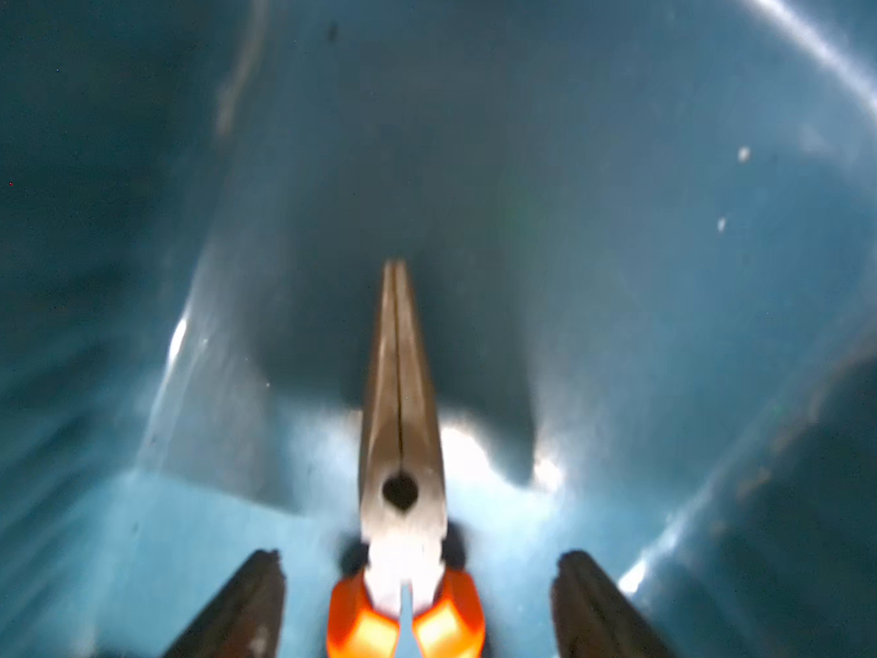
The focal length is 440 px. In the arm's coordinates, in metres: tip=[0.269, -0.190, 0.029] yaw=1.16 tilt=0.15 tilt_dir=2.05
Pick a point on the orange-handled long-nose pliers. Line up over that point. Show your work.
Orange-handled long-nose pliers: pixel (403, 510)
Spot straight below the gripper: (421, 564)
Gap right in the image ≈ -0.003 m
Gap up in the image ≈ 0.013 m
Image right, in the arm's axes = (cos(yaw), sin(yaw)) = (cos(1.16), sin(1.16)) = (0.399, 0.917)
Image up, in the arm's axes = (-sin(yaw), cos(yaw)) = (-0.917, 0.399)
Move = gap right × image right + gap up × image up = -0.003 × (0.399, 0.917) + 0.013 × (-0.917, 0.399) = (-0.013, 0.002) m
New position = tip + move = (0.269, -0.190) + (-0.013, 0.002) = (0.256, -0.188) m
Distance to move = √((-0.013)² + 0.002²) = 0.013 m
Already lined up (within 0.02 m)? 0.013 < 0.02, so yes
